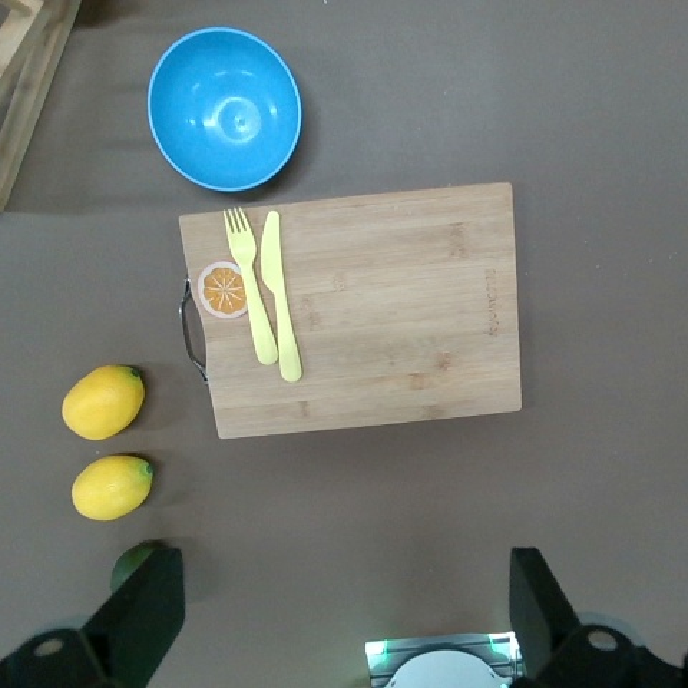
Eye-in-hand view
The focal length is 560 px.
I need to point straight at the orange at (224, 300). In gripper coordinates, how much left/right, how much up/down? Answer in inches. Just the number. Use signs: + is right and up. [-5.9, 3.1]
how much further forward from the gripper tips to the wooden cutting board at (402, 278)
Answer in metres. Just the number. 0.407
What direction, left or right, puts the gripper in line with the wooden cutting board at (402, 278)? right
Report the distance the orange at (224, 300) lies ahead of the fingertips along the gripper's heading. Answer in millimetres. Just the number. 404
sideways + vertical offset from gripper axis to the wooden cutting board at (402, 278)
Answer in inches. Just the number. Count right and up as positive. [1.1, 3.9]
